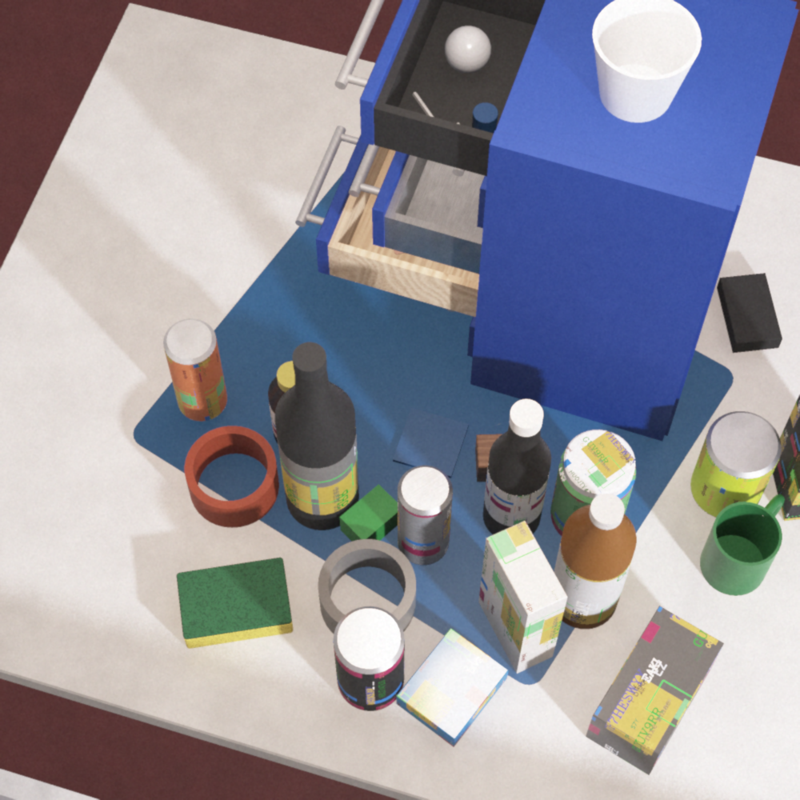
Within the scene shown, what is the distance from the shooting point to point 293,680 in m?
1.677

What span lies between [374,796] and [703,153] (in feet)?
4.527

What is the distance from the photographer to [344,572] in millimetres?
1722

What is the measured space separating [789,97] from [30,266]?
171.3 cm

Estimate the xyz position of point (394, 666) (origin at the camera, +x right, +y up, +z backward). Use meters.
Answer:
(-0.005, -0.247, -1.570)

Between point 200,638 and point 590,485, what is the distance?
41.0cm

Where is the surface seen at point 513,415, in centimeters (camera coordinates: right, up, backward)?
(10.3, -1.4, -155.2)

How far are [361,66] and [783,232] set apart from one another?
534mm

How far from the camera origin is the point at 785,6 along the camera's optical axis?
1513 millimetres

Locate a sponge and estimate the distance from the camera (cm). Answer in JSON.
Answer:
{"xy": [234, 602], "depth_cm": 167.8}

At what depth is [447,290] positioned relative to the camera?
5.657 ft

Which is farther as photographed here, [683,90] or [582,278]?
[582,278]

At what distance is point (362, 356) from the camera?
1.844 m

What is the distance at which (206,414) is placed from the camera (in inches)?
70.45

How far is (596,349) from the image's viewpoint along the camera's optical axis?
167.8 centimetres

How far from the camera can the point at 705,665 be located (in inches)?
63.37

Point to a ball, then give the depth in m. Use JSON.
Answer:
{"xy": [467, 49], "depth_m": 1.544}

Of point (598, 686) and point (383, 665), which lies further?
point (598, 686)

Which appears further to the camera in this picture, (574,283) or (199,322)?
(199,322)
